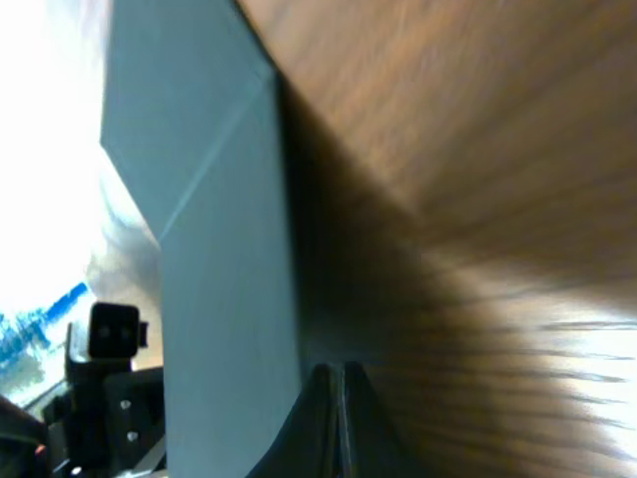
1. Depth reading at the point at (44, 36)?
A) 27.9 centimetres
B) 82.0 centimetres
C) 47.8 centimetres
A)
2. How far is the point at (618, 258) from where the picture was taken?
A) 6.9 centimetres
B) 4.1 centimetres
A)
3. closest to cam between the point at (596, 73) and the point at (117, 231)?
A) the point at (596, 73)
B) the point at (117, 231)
A)
